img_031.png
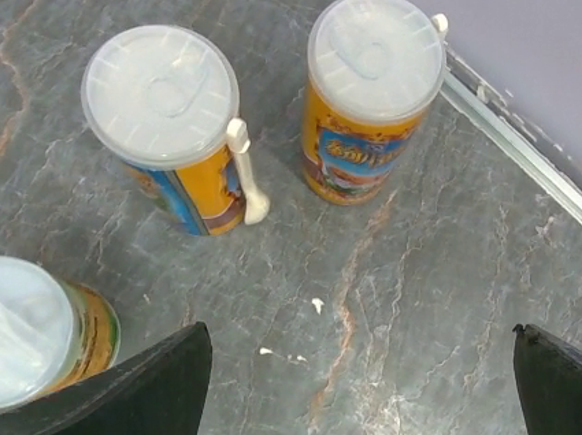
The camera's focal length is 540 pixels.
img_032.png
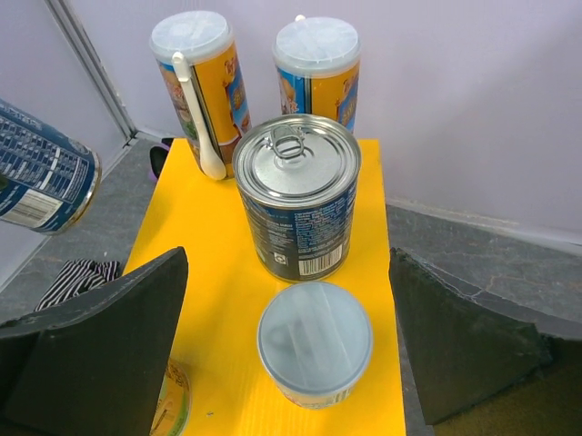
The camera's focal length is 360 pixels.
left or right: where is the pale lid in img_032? left
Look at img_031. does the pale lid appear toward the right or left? left
